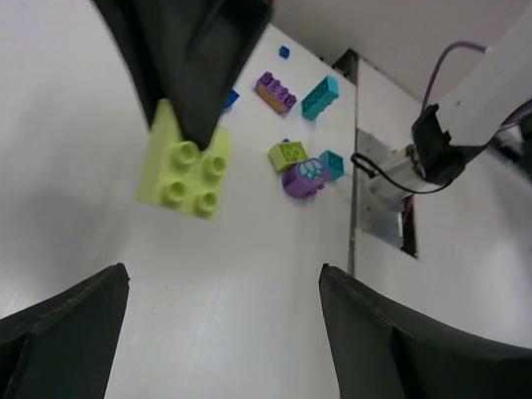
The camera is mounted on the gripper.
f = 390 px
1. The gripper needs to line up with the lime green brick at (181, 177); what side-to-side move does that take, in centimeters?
1.7 centimeters left
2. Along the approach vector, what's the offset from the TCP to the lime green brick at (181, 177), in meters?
0.039 meters
